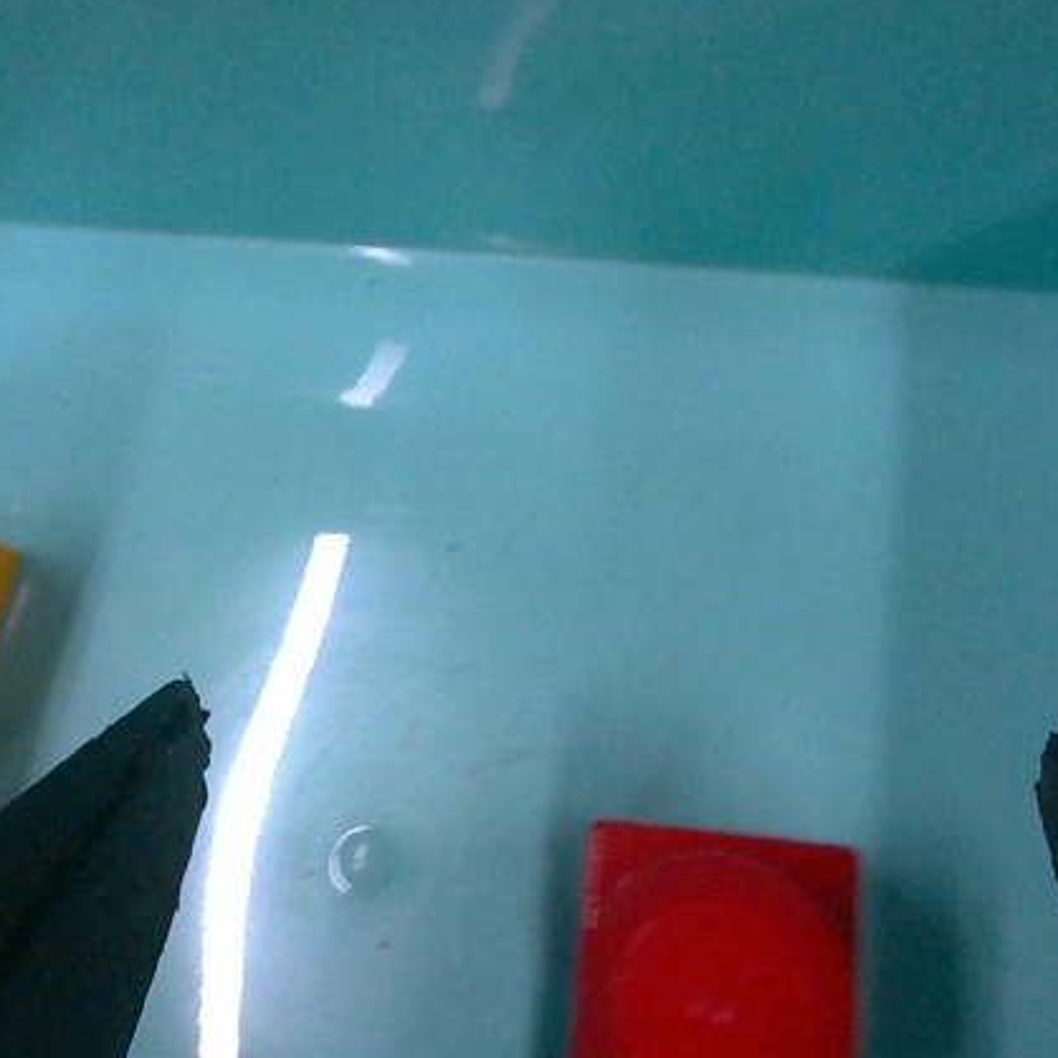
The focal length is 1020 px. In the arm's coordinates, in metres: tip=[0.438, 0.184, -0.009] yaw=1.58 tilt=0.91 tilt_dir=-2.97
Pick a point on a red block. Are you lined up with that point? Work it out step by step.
Red block: at (717, 950)
Going straight down, the gripper lands at: (666, 779)
Error right in the image ≈ 0.009 m
Error up in the image ≈ -0.020 m
Image right, in the arm's axes = (cos(yaw), sin(yaw)) = (cos(1.58), sin(1.58)) = (-0.009, 1.000)
Image up, in the arm's axes = (-sin(yaw), cos(yaw)) = (-1.000, -0.009)
Move = error right × image right + error up × image up = 0.009 × (-0.009, 1.000) + (-0.020) × (-1.000, -0.009) = (0.020, 0.009) m
Goal = tip + move = (0.438, 0.184) + (0.020, 0.009) = (0.458, 0.193) m
Length of the move = √(0.020² + 0.009²) = 0.022 m
Lined up (within 0.02 m)? 0.022 ≥ 0.02, so no
